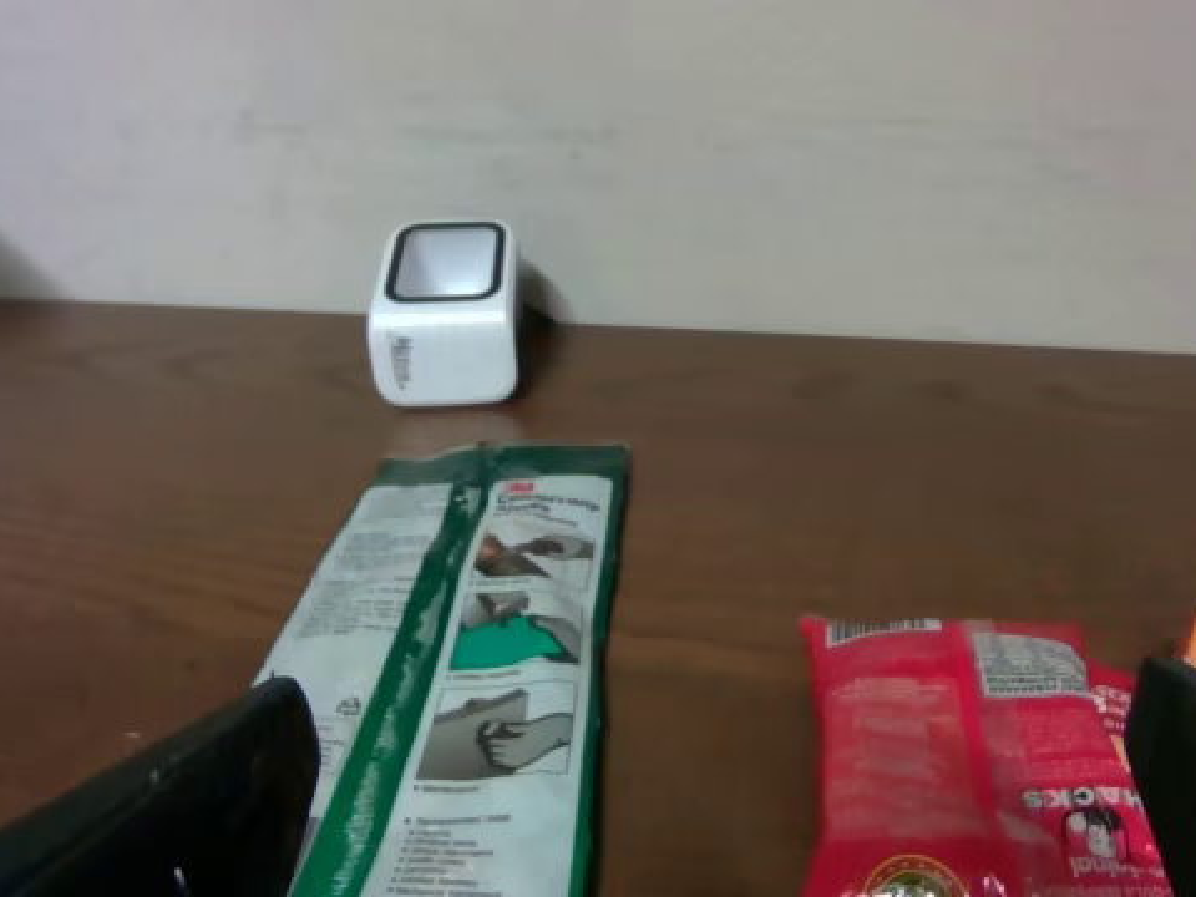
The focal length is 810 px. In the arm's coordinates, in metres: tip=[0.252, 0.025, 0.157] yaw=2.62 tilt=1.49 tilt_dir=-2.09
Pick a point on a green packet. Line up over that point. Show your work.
Green packet: at (444, 636)
Spot straight below the gripper: below the image
Error right in the image ≈ -0.106 m
Error up in the image ≈ 0.176 m
Image right, in the arm's axes = (cos(yaw), sin(yaw)) = (cos(2.62), sin(2.62)) = (-0.867, 0.498)
Image up, in the arm's axes = (-sin(yaw), cos(yaw)) = (-0.498, -0.867)
Move = error right * image right + error up * image up = -0.106 * (-0.867, 0.498) + 0.176 * (-0.498, -0.867) = (0.004, -0.205) m
Target = tip + move = (0.252, 0.025) + (0.004, -0.205) = (0.256, -0.180) m
Distance to move = sqrt(0.004^2 + (-0.205)^2) = 0.205 m
Lined up to begin with (within 0.02 m)? 0.205 >= 0.02, so no
